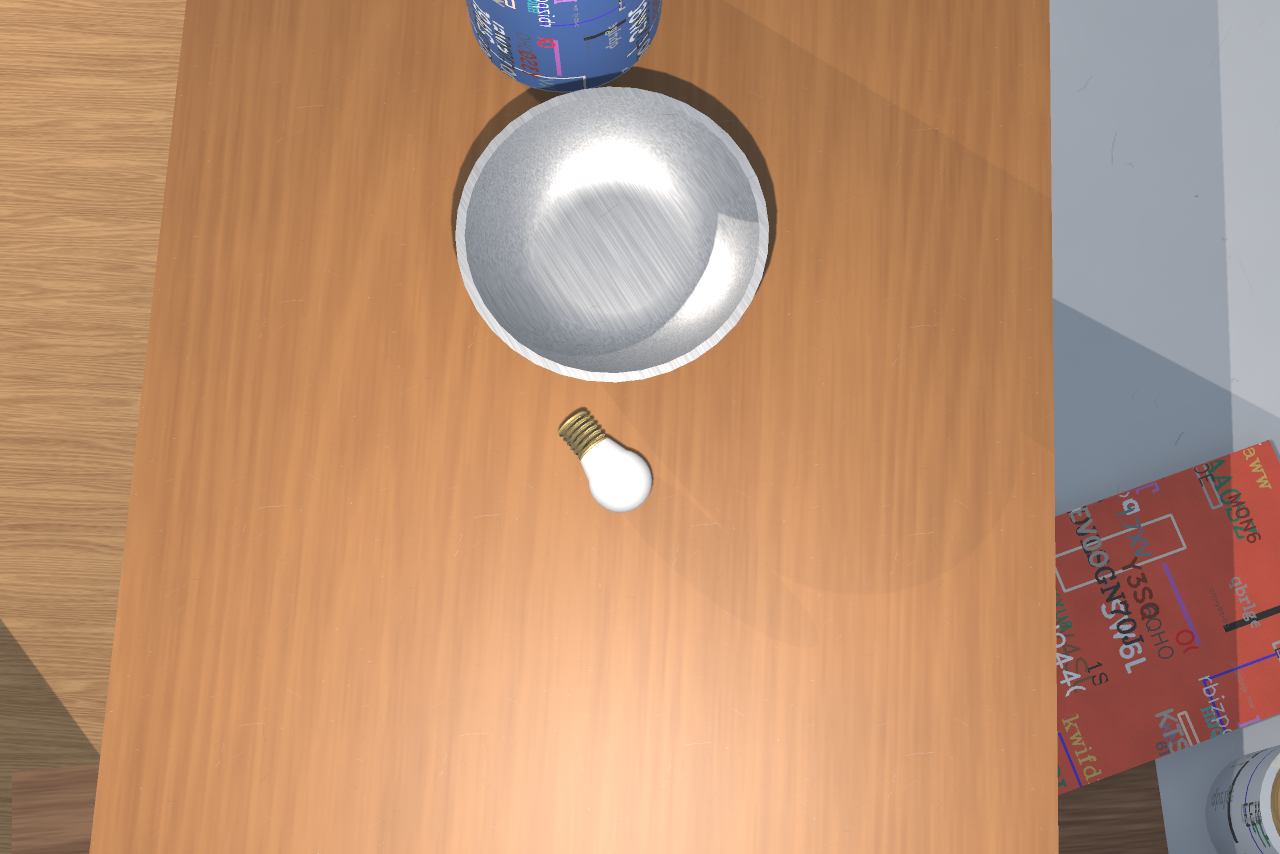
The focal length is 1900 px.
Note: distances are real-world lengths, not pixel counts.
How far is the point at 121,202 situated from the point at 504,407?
1.226 m

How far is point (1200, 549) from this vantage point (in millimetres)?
1000

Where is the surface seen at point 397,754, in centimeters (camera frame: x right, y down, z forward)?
(-7.5, 10.2, 59.2)

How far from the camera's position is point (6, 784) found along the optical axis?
1.618 meters

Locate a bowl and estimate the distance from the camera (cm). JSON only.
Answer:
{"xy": [612, 234], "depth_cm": 63.0}

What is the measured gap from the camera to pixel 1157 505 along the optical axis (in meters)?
1.007

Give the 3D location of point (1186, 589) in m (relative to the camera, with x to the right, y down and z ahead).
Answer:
(0.286, 0.085, 0.995)

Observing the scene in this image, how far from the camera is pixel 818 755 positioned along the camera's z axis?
0.590m

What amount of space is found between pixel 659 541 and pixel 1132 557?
467mm

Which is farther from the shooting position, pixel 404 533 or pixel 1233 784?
pixel 1233 784

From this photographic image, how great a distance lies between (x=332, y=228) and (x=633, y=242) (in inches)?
3.97

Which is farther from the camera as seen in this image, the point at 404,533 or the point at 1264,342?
the point at 1264,342

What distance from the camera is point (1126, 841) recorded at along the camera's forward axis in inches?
38.34

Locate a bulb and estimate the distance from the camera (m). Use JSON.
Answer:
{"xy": [607, 465], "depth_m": 0.595}

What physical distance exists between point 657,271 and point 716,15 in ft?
0.317

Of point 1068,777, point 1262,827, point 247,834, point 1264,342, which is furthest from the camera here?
point 1264,342

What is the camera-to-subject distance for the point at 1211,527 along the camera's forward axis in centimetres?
100.3

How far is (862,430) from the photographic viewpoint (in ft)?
2.022

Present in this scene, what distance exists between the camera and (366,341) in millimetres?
626
